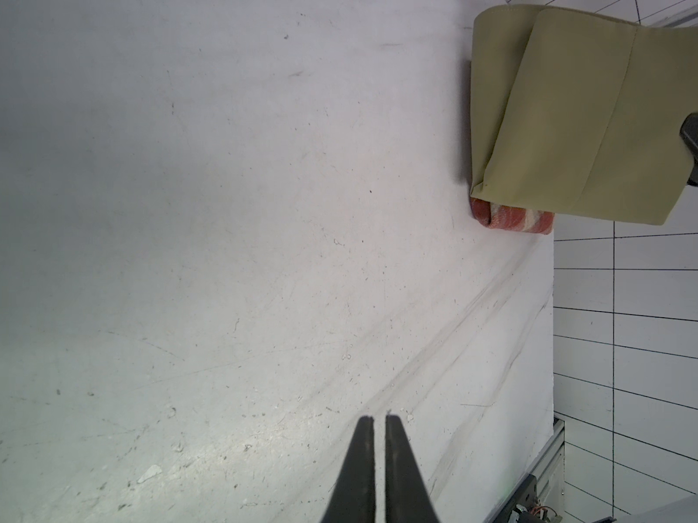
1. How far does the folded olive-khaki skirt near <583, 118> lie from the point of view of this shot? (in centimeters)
About 28.7 centimeters
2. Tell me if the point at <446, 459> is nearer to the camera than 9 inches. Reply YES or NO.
NO
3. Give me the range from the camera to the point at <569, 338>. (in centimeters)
About 61.6 centimeters
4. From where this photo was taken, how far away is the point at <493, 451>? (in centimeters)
About 41.5 centimeters
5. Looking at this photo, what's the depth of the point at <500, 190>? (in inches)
About 12.6 inches
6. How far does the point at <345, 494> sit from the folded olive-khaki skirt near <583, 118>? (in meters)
About 0.379 meters
